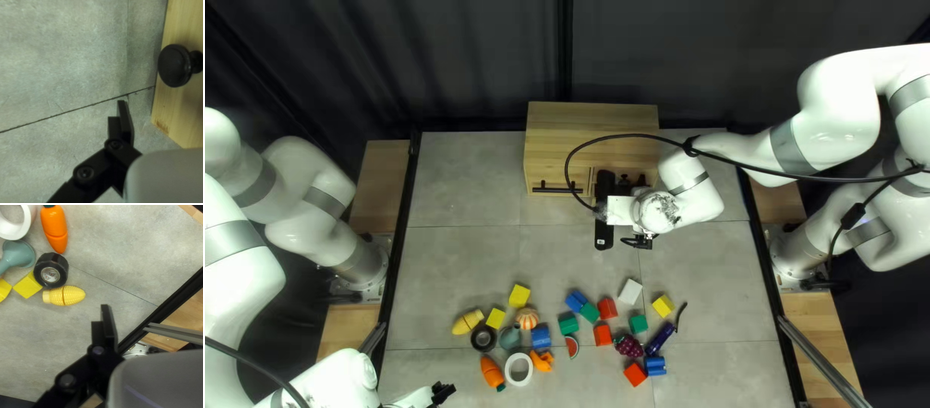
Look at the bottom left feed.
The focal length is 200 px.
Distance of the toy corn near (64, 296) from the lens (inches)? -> 14.3 in
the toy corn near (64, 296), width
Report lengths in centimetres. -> 3.6 cm
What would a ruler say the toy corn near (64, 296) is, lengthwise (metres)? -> 0.079 m
